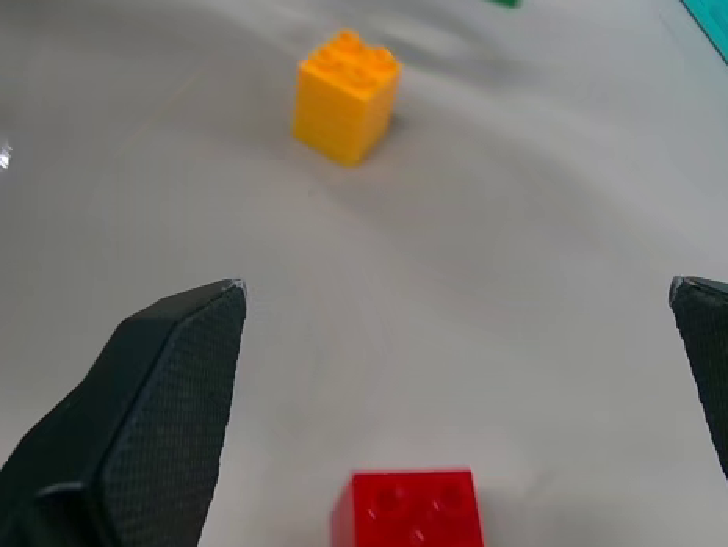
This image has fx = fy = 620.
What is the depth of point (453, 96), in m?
0.292
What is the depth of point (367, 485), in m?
0.141
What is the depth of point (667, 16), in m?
0.431
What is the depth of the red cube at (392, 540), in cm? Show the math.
True span: about 3.5 cm
Endpoints: (332, 542), (483, 539)
Span in the image = sqrt((483 - 332)^2 + (542 - 539)^2) = 151 px
Depth = focal length * true span / span in the image = 620 * 3.5 / 151 = 14.4 cm
